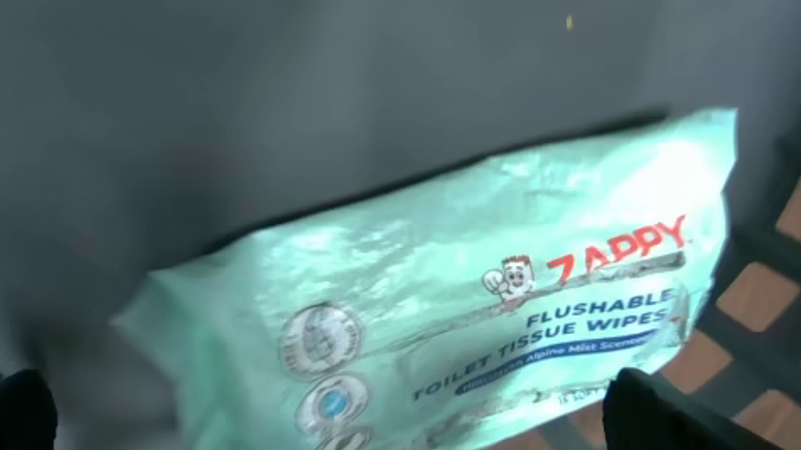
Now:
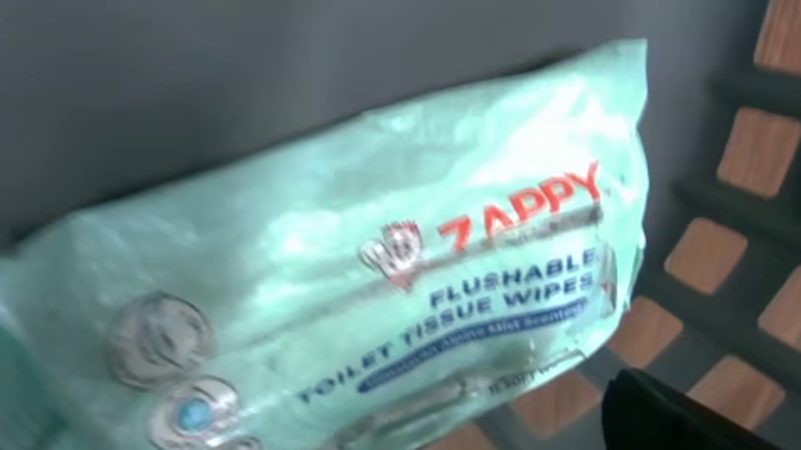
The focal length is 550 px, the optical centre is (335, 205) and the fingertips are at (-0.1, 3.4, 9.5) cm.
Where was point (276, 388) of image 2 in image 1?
[397, 387]
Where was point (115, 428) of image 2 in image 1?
[271, 411]
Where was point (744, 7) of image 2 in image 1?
out of view
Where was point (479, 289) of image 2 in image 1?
[569, 315]
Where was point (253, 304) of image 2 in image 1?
[397, 316]
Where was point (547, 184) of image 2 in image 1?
[641, 231]
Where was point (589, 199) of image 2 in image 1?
[675, 247]
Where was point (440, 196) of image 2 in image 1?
[551, 235]
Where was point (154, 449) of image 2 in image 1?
[296, 430]
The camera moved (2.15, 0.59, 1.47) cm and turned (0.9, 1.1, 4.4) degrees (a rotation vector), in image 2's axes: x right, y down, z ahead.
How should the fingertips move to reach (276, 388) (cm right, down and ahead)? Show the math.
In image 1: (397, 387)
Lens distortion: small
Without the rotation = (397, 387) rotated by (-0.9, -1.1, -4.4) degrees = (401, 391)
Disparity in x = 401 - 276 = 125 px
Pixels from centre = 401 - 335 = 66 px
Depth = (focal length · move right - pixels from centre · move ahead) / disparity = (550 · 2.15 - 66 · 1.47) / 125 = (1182.5 - 97.02) / 125 = 1085.48 / 125 = 8.7 cm
Right of the camera = (x - centre x) · depth / focal length = (276 - 335) · 8.7 / 550 = -0.9 cm
Down from the camera = (y - centre y) · depth / focal length = (388 - 205) · 8.7 / 550 = 2.9 cm
Offset = (right, down, depth) - fingertips = (-0.9, 2.9, 8.7) - (-0.1, 3.4, 9.5) = (-0.8, -0.5, -0.8) cm
Between the fingers? yes
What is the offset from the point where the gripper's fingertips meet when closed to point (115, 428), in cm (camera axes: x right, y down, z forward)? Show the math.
In image 1: (271, 411)
Lens distortion: small
Without the rotation = (271, 411) rotated by (-0.9, -1.1, -4.4) degrees = (276, 426)
Disparity in x = 276 - 115 = 161 px
Pixels from centre = 276 - 335 = -59 px
Depth = (focal length · move right - pixels from centre · move ahead) / disparity = (550 · 2.15 - (-59) · 1.47) / 161 = (1182.5 - (-86.73)) / 161 = 1269.23 / 161 = 7.9 cm
Right of the camera = (x - centre x) · depth / focal length = (115 - 335) · 7.9 / 550 = -3.2 cm
Down from the camera = (y - centre y) · depth / focal length = (428 - 205) · 7.9 / 550 = 3.2 cm
Offset = (right, down, depth) - fingertips = (-3.2, 3.2, 7.9) - (-0.1, 3.4, 9.5) = (-3.1, -0.2, -1.6) cm
Between the fingers? maybe
